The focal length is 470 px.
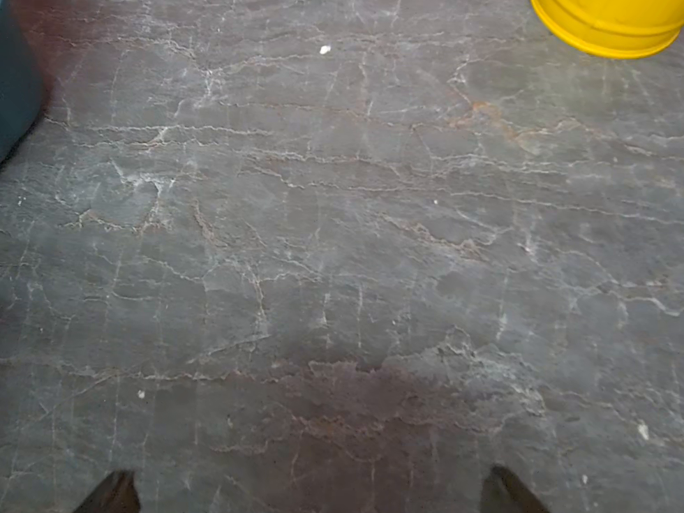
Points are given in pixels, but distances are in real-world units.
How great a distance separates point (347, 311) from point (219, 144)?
107 millimetres

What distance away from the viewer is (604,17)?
269 millimetres

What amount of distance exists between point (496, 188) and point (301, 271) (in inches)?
4.25

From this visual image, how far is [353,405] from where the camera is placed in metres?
0.20

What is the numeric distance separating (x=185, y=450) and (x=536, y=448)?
0.455ft

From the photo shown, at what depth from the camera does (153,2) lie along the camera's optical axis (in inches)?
11.09

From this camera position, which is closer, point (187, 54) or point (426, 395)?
point (426, 395)

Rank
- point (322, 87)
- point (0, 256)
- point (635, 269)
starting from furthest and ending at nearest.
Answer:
point (322, 87) > point (635, 269) > point (0, 256)

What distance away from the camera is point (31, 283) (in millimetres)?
204

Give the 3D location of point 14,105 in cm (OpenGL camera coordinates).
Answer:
(-16.0, 6.9, -21.2)

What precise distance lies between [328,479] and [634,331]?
5.76 inches

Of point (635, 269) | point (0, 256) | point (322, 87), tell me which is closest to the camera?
point (0, 256)

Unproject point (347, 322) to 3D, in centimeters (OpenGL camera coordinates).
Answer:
(0.1, -2.6, -21.1)

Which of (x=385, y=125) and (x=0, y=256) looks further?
(x=385, y=125)

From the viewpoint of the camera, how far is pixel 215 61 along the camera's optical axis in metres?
0.27

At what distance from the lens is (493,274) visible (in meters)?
0.23

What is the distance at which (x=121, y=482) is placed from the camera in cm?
9.0

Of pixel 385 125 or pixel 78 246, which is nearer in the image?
pixel 78 246

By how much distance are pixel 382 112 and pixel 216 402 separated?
165 mm

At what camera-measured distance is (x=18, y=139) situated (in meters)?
0.23

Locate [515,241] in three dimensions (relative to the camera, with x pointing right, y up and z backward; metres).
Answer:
(0.082, 0.007, -0.234)

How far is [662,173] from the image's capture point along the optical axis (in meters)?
0.26

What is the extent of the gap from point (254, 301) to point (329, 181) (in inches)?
2.76
